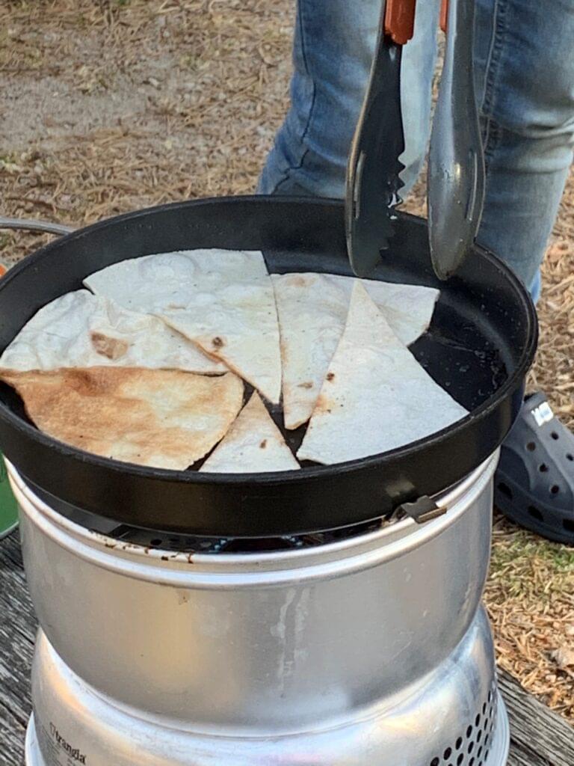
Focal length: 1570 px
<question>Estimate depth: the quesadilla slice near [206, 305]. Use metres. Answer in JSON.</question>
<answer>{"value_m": 0.626}</answer>
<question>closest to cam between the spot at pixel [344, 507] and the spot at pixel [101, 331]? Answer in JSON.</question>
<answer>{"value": "spot at pixel [344, 507]"}</answer>
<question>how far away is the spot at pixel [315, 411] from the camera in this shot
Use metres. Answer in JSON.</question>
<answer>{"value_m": 0.571}</answer>
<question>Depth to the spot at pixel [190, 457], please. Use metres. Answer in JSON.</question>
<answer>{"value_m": 0.550}</answer>
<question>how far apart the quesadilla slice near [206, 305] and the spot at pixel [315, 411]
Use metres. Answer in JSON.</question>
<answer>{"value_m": 0.081}</answer>
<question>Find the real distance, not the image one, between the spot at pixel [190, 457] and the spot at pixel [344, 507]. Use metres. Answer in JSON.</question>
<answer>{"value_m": 0.068}</answer>
